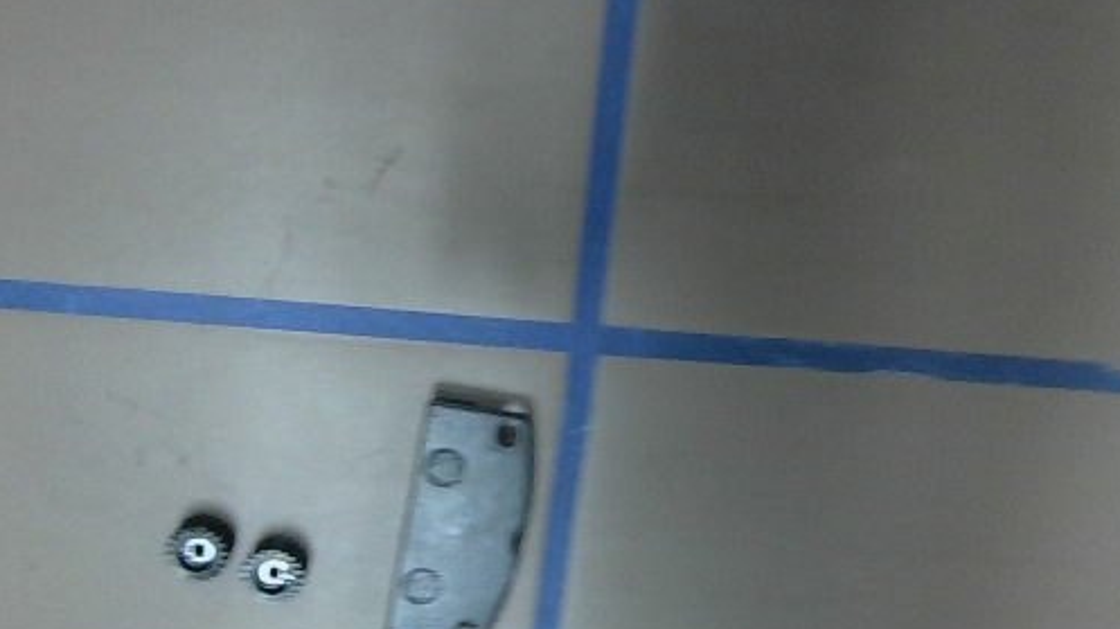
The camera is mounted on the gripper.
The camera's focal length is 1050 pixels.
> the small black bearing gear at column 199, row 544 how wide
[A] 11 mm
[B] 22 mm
[B] 22 mm
